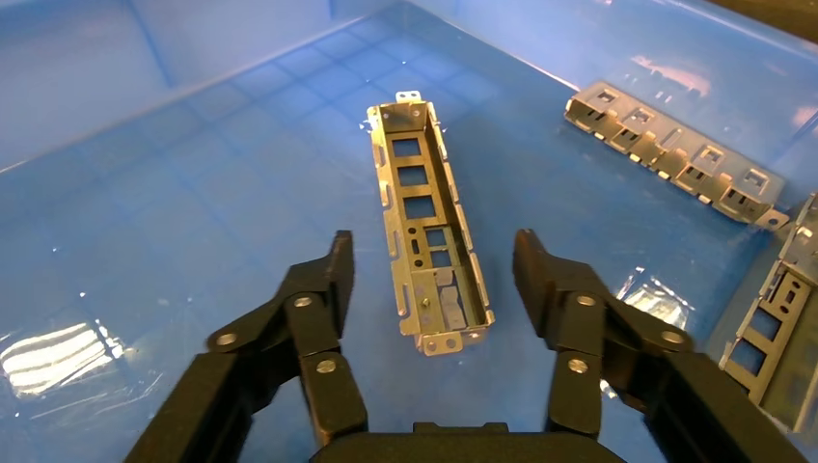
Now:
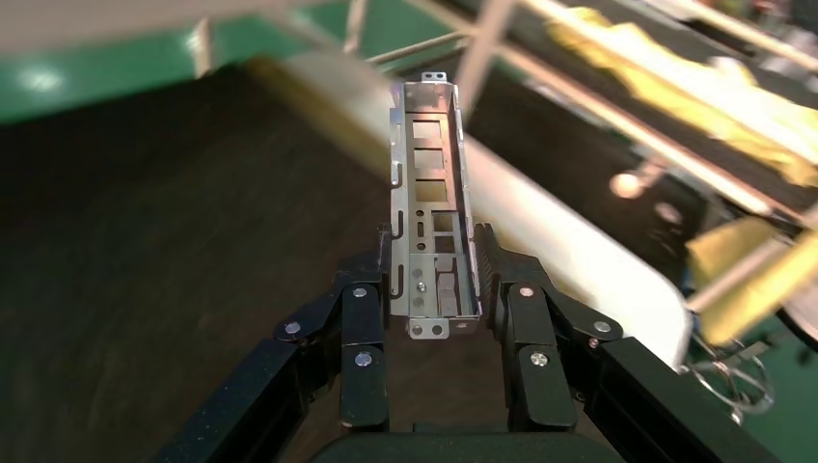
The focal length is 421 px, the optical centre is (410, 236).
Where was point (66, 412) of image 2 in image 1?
out of view
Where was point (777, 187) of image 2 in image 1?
out of view
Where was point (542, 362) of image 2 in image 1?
on the gripper
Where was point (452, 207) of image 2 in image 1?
moved
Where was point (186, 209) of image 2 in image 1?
out of view
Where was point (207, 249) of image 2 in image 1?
out of view
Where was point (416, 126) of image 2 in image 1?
moved
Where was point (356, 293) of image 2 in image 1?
on the gripper
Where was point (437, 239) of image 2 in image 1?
moved
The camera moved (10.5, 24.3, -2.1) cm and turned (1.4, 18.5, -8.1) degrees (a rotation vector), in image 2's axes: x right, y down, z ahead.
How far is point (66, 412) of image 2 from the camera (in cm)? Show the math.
Same point in image 1: out of view, so can't triangulate
Depth ≈ 23.5 cm
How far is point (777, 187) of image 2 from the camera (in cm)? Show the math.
Same point in image 1: out of view, so can't triangulate
Depth ≈ 71.1 cm
